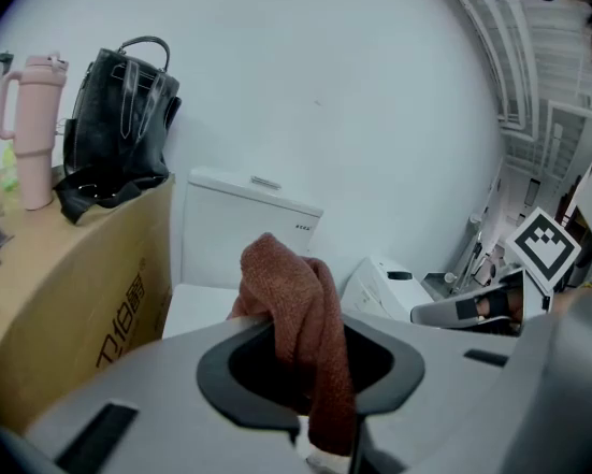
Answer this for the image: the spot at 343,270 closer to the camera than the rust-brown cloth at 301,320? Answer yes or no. No
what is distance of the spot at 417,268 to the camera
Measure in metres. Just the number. 1.336
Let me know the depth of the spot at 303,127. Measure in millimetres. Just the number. 503
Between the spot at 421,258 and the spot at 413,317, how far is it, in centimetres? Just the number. 154.2
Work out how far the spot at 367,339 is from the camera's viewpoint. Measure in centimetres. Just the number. 6.5
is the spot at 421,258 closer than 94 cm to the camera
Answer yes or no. No
